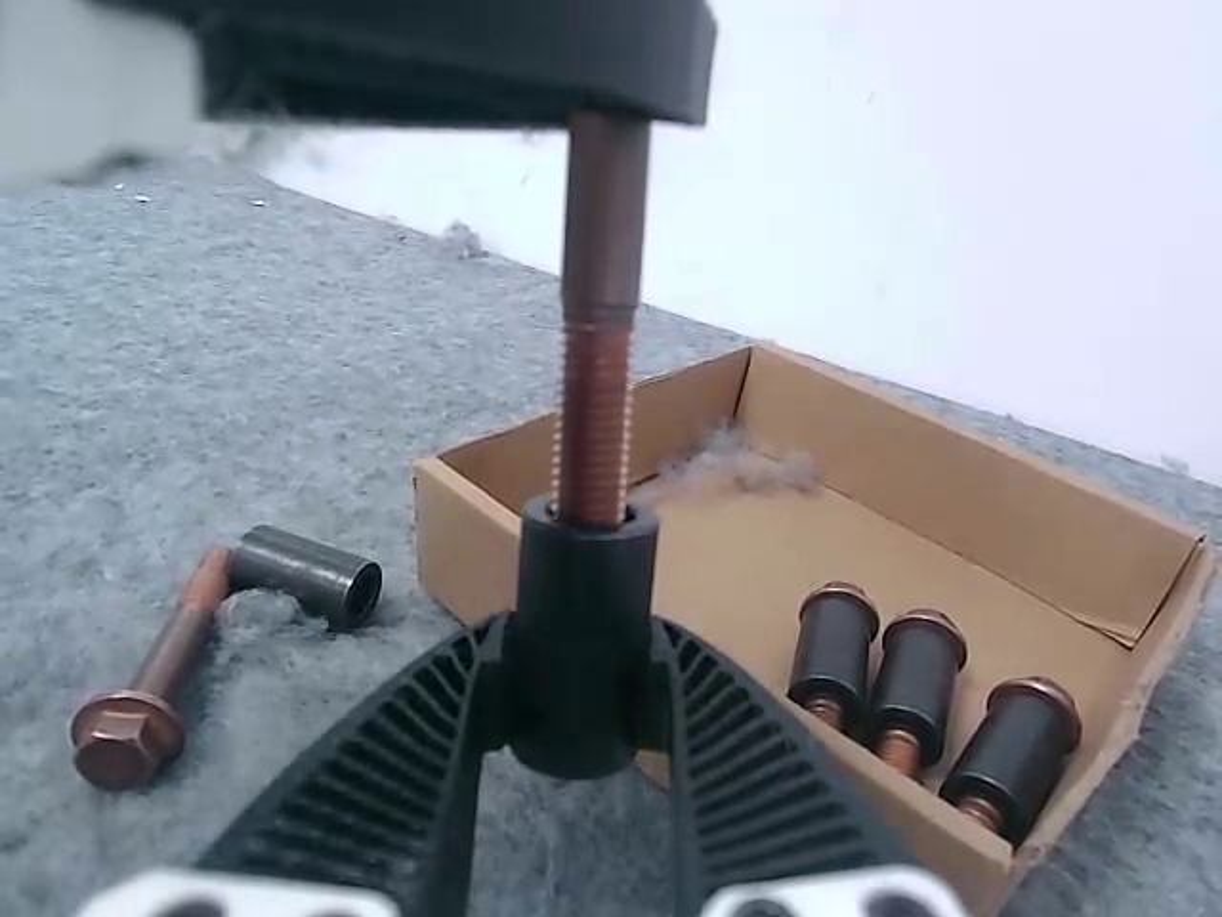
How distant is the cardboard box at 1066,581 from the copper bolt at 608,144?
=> approximately 24.7 centimetres
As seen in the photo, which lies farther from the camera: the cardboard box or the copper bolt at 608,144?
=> the cardboard box
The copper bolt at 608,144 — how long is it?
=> approximately 4.9 centimetres
